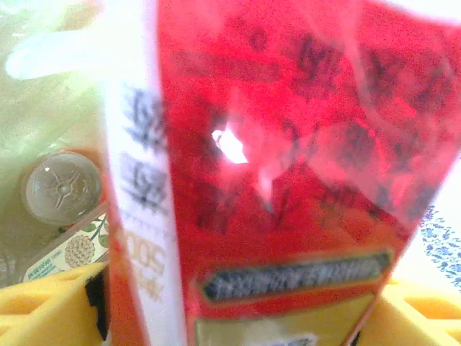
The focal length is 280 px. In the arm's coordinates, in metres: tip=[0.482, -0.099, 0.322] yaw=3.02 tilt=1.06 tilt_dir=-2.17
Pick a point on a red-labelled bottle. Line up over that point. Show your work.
Red-labelled bottle: pixel (288, 166)
Where the gripper would land: (228, 278)
Error right in the image ≈ -0.023 m (as if seen from straight overhead; perspective puts the point's pixel right of the landing spot)
Error up in the image ≈ 0.017 m
Image right, in the arm's axes = (cos(yaw), sin(yaw)) = (cos(3.02), sin(3.02)) = (-0.993, 0.121)
Image up, in the arm's axes = (-sin(yaw), cos(yaw)) = (-0.121, -0.993)
Move = error right * image right + error up * image up = -0.023 * (-0.993, 0.121) + 0.017 * (-0.121, -0.993) = (0.021, -0.020) m
Goal = tip + move = (0.482, -0.099) + (0.021, -0.020) = (0.503, -0.119) m
Length of the move = sqrt(0.021^2 + (-0.020)^2) = 0.029 m
Lined up before the move (within 0.02 m)? 0.029 >= 0.02, so no
